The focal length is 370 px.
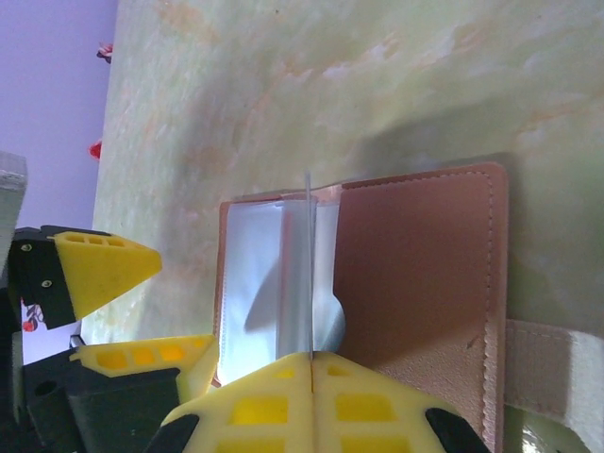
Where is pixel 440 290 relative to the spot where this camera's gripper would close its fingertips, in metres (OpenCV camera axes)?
(0.037, -0.018, 0.012)

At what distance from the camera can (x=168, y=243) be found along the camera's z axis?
30.1 cm

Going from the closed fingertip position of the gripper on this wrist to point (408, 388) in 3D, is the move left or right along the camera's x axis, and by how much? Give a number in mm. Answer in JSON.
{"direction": "right", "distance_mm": 18}

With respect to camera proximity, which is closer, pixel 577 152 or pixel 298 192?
pixel 577 152

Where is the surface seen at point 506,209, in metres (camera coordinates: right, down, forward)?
(0.052, -0.004, 0.095)

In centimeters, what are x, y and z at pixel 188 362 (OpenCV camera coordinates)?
(-4.8, 5.6, 15.2)

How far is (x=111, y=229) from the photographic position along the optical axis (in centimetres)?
46.4

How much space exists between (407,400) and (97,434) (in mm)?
119

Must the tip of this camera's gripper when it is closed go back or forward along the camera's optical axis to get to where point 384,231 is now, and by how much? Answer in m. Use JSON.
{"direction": "forward", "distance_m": 0.027}

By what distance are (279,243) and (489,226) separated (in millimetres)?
88

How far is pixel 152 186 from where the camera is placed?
0.348 meters

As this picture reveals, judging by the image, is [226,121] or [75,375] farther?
[226,121]

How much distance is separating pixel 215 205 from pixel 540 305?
0.191 meters

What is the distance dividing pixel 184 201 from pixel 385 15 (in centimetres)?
19.8

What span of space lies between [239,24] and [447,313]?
22.3 cm

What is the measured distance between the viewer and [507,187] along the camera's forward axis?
0.315 feet

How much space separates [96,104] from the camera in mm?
642

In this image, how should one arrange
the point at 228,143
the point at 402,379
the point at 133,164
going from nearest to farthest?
the point at 402,379
the point at 228,143
the point at 133,164

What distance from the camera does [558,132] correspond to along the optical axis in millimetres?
92

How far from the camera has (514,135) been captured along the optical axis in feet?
0.328

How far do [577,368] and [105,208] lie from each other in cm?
54.6

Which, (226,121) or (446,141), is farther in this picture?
(226,121)

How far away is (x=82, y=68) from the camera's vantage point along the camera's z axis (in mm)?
627

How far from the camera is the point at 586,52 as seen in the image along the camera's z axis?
0.089 metres

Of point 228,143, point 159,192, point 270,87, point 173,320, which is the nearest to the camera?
point 270,87

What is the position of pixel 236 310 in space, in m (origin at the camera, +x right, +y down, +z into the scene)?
(-0.034, 0.042, 0.185)

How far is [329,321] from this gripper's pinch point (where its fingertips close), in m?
0.047
